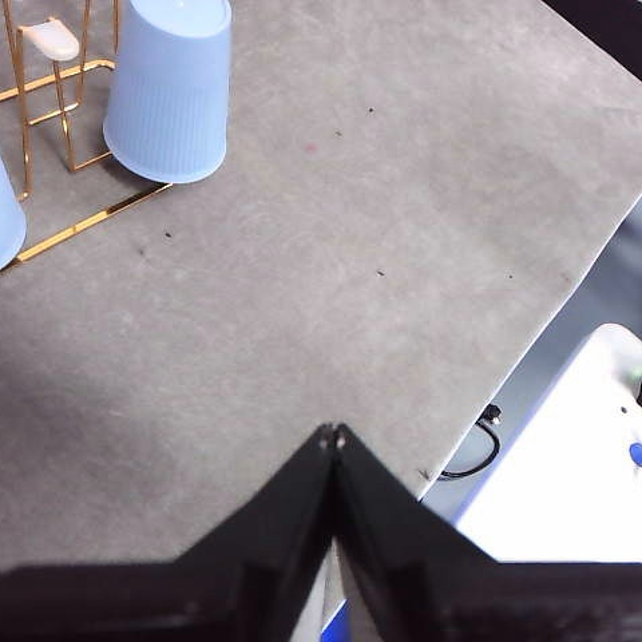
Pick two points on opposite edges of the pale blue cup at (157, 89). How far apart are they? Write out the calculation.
Physical size: about 7.3 cm
Edge pixels: (111, 88), (227, 92)
Size in the image = sqrt((227 - 111)^2 + (92 - 88)^2) = 116 px
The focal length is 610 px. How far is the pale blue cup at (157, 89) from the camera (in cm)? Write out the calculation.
Depth = focal length * physical size / size in the image = 610 * 7.3 / 116 = 38.4 cm
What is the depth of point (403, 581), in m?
0.065
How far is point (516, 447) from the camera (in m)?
0.450
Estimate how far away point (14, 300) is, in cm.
38.5
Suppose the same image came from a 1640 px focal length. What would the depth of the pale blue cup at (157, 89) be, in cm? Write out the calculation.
Depth = focal length * physical size / size in the image = 1640 * 7.3 / 116 = 103.2 cm
